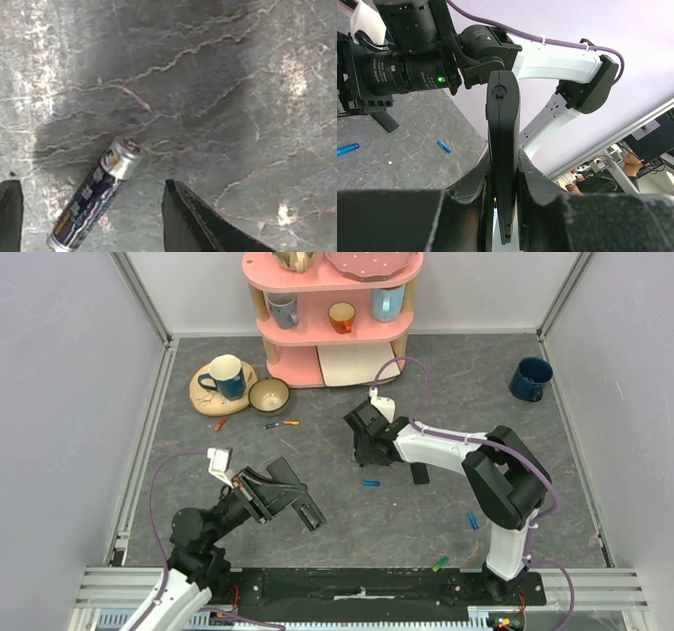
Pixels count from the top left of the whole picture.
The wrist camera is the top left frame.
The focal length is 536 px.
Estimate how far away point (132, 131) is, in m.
0.154
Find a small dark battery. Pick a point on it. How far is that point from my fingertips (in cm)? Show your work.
Where the fingertips would meet: pixel (90, 195), depth ~ 14.9 cm
Small dark battery: pixel (93, 177), depth ~ 15.4 cm
Ahead = object depth - fingertip depth = 15.4 - 14.9 = 0.5 cm
Right of the fingertips ~ 0.1 cm
Down from the fingertips ~ -0.5 cm
Straight-line distance = sqrt(ahead**2 + right**2 + down**2) = sqrt(0.5**2 + 0.1**2 + (-0.5)**2) = 0.7 cm
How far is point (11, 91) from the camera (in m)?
0.156
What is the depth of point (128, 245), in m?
0.168
